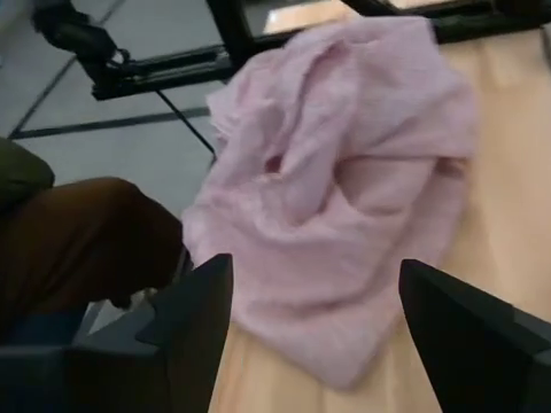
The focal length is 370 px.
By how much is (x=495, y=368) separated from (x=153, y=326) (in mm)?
61

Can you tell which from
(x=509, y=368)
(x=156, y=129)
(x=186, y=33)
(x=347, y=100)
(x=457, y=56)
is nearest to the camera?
(x=509, y=368)

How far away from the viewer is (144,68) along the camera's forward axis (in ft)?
2.06

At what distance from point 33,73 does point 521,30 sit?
310.9 cm

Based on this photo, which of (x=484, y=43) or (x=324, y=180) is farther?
(x=484, y=43)

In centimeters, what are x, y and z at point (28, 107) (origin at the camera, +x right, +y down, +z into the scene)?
(-157.5, -63.3, 239.1)

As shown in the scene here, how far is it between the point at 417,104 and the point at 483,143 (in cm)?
14.2

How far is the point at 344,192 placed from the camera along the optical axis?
0.32m

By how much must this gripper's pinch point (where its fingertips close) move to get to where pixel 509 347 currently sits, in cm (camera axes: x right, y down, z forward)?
(2.7, 0.5, -4.7)

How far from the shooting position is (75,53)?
569 millimetres

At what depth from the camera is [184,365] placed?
0.07 m

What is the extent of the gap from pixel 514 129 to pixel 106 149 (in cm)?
186.4

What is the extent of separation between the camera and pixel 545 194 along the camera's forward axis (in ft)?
1.04

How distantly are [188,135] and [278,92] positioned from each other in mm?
1546

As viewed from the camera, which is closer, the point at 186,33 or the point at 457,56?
the point at 457,56

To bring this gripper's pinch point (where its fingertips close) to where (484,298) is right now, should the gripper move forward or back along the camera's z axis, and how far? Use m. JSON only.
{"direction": "back", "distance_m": 0.031}

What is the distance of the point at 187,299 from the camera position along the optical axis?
75 millimetres

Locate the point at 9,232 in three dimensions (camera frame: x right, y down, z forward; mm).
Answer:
(-401, 39, 566)

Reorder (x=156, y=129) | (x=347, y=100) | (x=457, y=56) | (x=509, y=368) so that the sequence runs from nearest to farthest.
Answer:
(x=509, y=368), (x=347, y=100), (x=457, y=56), (x=156, y=129)

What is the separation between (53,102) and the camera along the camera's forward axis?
2345mm

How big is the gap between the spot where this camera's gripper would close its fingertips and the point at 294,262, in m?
0.22

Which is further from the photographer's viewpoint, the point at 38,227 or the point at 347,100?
the point at 38,227

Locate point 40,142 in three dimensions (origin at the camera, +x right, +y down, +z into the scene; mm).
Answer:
(-1310, -356, 2096)

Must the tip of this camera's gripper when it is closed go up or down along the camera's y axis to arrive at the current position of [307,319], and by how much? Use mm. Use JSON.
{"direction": "down", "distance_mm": 75}

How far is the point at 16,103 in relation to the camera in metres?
2.47

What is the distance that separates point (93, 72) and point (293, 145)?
461 millimetres

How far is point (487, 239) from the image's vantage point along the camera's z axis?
0.31 m
